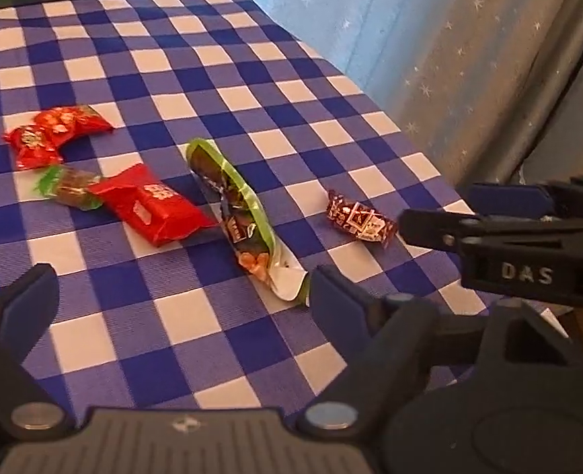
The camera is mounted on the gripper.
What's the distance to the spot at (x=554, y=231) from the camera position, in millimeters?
I'd say 183 millimeters.
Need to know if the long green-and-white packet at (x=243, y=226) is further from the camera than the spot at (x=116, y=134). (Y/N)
N
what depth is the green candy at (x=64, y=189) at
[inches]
10.2 inches.
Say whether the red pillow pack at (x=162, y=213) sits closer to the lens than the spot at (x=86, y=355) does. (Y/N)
N
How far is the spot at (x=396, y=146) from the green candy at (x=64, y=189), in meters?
My estimate is 0.258 meters.
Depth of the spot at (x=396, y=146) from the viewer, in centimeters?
About 39.9 centimeters from the camera.
